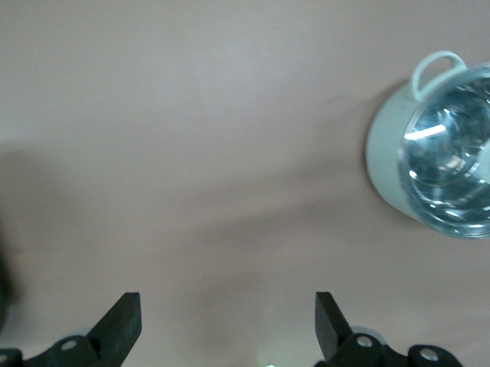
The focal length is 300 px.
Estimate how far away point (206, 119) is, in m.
0.514
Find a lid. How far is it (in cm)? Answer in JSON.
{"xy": [445, 154], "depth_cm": 49.7}
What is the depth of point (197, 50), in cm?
48.9
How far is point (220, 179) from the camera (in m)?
0.538
